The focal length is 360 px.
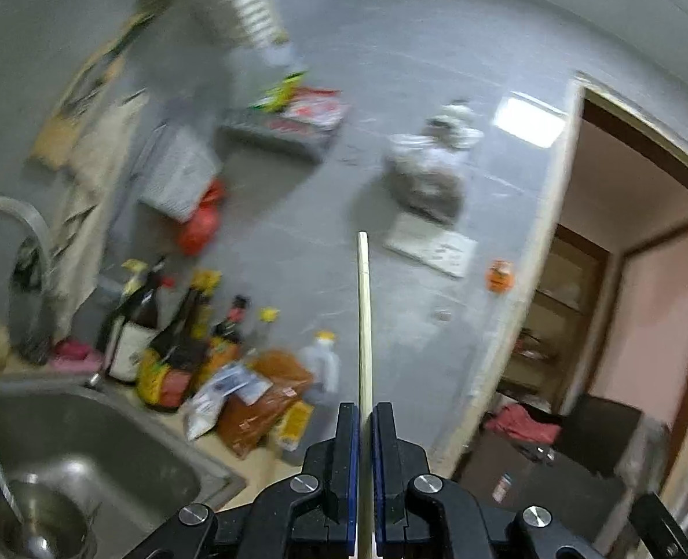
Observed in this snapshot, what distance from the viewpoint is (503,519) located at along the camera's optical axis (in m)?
0.06

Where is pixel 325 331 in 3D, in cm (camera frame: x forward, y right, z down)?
(66.3, -3.4, 9.6)

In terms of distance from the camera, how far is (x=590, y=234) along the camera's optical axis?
1.82 metres

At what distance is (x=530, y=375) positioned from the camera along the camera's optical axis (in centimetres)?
182.2

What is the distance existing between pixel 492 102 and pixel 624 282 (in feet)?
4.98

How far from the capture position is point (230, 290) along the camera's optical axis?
776mm

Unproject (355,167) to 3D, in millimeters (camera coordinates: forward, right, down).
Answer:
(789, 24, -258)

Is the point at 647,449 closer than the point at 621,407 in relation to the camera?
Yes

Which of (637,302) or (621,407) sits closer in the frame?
(621,407)

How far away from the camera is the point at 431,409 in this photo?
66.7cm

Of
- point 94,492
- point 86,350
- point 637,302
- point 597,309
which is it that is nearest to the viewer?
point 94,492

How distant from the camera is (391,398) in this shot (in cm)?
68.1

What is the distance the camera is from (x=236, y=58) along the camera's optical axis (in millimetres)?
685

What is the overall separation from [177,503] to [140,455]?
101mm

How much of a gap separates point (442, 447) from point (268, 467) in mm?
354

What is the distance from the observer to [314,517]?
6.6 cm

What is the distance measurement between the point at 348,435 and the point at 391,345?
622 millimetres
